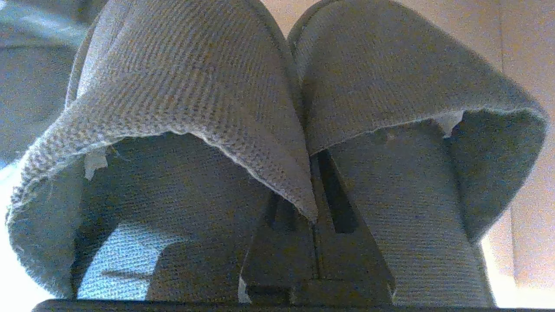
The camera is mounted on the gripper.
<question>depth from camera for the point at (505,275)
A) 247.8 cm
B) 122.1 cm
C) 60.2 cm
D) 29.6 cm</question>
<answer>D)</answer>
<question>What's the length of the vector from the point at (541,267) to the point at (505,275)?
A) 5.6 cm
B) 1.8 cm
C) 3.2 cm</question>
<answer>C)</answer>
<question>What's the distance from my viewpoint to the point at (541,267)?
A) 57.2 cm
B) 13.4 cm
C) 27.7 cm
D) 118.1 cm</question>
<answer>C)</answer>
